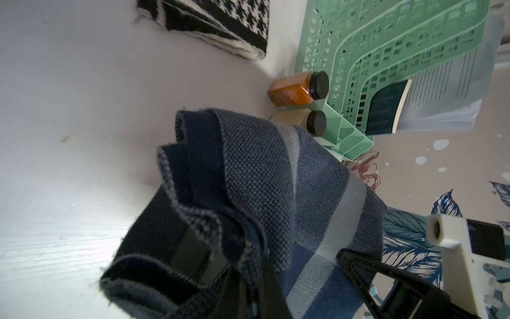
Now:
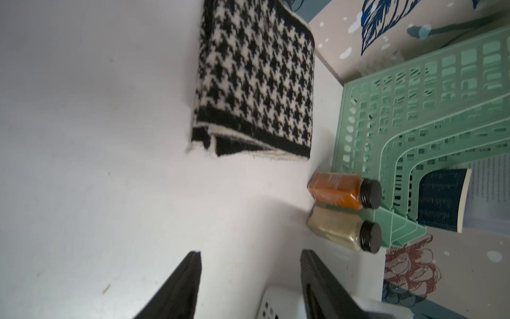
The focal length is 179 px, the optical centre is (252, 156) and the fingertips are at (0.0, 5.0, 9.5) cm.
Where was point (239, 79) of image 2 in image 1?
out of view
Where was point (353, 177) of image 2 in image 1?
[306, 73]
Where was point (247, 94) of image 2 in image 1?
out of view
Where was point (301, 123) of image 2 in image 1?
[256, 11]
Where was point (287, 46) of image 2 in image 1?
out of view
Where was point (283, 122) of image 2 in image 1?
[236, 4]
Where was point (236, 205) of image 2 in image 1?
[193, 92]
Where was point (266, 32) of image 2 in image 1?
out of view
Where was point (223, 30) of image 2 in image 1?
out of view
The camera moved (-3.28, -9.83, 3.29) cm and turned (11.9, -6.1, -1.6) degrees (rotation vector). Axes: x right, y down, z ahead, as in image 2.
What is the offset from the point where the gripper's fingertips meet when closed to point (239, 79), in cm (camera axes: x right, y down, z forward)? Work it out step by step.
Same point in image 1: out of view, so can't triangulate
Depth by eye ≈ 20.5 cm
Right of the camera ≈ -1.5 cm
Down from the camera ≈ -8.2 cm
From the fingertips = (right, down, depth) - fingertips = (-1.5, -8.2, 20.5) - (0.0, 5.0, 9.5) = (-1.5, -13.2, 11.0) cm
Between the fingers? no
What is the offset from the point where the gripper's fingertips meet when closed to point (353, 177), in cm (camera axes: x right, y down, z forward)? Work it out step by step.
Same point in image 1: (306, 73)
Lens distortion: small, but non-square pixels can throw off triangulation
Depth by eye ≈ 28.4 cm
Right of the camera = (x - centre x) × depth / focal length = (353 - 252) × 28.4 / 179 = 16.0 cm
Down from the camera = (y - centre y) × depth / focal length = (177 - 156) × 28.4 / 179 = 3.3 cm
From the fingertips = (right, down, depth) - fingertips = (16.0, 3.3, 28.4) - (0.0, 5.0, 9.5) = (16.0, -1.7, 18.9) cm
Between the fingers? no
